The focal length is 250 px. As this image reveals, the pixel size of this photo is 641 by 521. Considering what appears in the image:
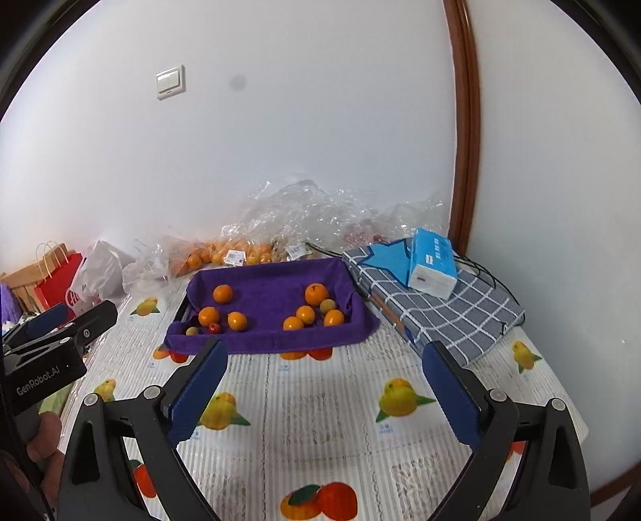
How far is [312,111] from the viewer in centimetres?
51.9

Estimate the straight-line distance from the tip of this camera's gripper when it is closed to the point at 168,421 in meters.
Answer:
0.089

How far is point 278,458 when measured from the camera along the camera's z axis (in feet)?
0.738

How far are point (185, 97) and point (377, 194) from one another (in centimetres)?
59.9

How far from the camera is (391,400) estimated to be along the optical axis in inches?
11.35

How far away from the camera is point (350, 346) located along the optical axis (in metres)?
0.376

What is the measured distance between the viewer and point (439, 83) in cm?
47.8

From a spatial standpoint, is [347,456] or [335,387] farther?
[335,387]

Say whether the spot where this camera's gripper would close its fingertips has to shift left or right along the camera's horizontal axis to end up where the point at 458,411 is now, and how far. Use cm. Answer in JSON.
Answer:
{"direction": "right", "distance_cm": 4.8}

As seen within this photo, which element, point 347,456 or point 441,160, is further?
point 441,160

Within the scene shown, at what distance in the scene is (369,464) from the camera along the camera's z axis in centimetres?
21.4

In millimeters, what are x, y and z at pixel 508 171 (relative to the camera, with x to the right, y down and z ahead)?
(457, -253, 449)

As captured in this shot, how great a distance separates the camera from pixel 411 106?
0.521 metres

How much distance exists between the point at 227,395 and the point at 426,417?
0.895 feet

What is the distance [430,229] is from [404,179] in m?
0.161

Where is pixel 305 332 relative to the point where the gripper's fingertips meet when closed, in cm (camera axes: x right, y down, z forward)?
(-3.1, 5.3, 23.2)

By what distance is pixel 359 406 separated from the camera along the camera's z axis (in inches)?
11.23

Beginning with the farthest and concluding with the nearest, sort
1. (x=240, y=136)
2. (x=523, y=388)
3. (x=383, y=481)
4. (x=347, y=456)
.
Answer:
(x=240, y=136) → (x=523, y=388) → (x=347, y=456) → (x=383, y=481)

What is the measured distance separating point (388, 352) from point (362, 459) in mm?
176

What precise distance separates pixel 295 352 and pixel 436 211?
563mm

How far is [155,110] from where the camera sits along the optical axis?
0.440 meters

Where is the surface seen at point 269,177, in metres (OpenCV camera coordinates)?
(-0.146, -0.249, 0.599)

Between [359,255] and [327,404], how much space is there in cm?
30.7

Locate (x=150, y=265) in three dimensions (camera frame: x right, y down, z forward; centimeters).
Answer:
(-39.4, -1.6, 45.4)

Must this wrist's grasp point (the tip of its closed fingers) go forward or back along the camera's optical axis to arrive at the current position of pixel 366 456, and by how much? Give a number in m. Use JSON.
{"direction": "forward", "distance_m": 0.095}

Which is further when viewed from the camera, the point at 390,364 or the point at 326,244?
the point at 326,244

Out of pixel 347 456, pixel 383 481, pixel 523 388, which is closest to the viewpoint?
pixel 383 481
